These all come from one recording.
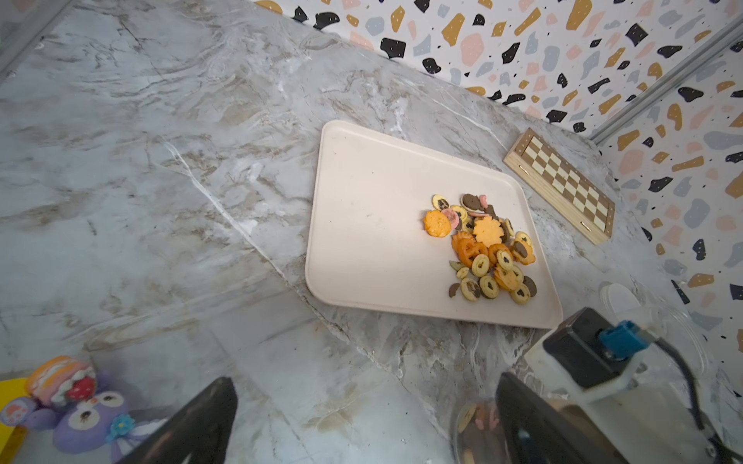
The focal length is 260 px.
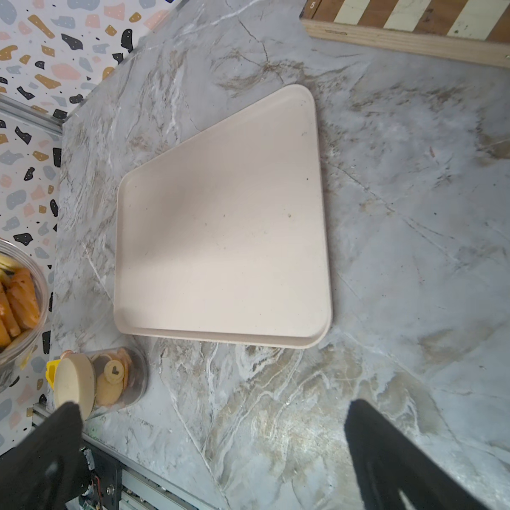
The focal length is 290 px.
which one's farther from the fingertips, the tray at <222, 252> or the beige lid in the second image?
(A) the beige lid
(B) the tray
(A) the beige lid
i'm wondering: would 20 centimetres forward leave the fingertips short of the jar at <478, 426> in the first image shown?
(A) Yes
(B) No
(B) No
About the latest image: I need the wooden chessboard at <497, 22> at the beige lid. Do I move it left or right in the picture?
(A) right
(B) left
(B) left
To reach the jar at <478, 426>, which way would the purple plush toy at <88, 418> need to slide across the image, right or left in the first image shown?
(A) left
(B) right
(B) right
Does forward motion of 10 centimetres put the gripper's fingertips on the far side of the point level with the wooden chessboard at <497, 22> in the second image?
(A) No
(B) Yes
(A) No
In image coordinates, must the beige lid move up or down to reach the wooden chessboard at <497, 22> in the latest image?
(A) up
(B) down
(A) up
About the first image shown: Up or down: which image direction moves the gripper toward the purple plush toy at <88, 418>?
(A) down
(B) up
(A) down
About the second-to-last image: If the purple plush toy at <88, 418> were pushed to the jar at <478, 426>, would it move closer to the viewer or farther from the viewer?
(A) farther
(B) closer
(A) farther
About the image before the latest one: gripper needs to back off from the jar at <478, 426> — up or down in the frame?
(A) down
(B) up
(B) up
